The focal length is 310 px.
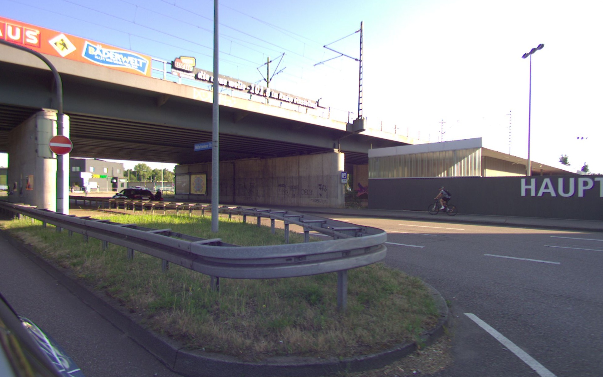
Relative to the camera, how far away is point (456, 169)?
21462mm

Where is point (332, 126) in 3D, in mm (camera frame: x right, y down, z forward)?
(2799, -4640, 24675)

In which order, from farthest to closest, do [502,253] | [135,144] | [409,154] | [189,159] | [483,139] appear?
[189,159] > [135,144] > [409,154] > [483,139] > [502,253]

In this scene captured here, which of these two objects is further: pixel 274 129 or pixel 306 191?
pixel 306 191

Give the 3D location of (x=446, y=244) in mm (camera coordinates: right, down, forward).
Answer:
(4514, 1667, 9451)

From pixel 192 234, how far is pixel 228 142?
55.0 ft

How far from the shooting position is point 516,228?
14506mm

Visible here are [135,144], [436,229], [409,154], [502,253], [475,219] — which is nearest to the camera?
[502,253]

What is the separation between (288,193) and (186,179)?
60.9 ft

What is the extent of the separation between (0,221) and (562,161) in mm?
87271

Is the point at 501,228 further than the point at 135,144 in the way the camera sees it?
No

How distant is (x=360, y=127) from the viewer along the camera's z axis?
26045mm

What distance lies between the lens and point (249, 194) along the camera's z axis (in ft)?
112

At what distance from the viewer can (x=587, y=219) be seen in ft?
55.6

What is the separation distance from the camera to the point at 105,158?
36278mm

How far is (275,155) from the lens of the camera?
32.4 metres

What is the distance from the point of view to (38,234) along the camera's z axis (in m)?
8.56

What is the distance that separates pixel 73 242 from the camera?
7192 mm

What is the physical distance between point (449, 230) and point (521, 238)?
8.94 feet

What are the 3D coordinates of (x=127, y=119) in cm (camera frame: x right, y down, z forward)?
(-912, -359, 1693)

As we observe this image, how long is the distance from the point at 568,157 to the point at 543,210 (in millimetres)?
64927

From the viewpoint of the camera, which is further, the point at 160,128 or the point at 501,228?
the point at 160,128

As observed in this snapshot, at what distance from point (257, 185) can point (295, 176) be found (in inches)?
212
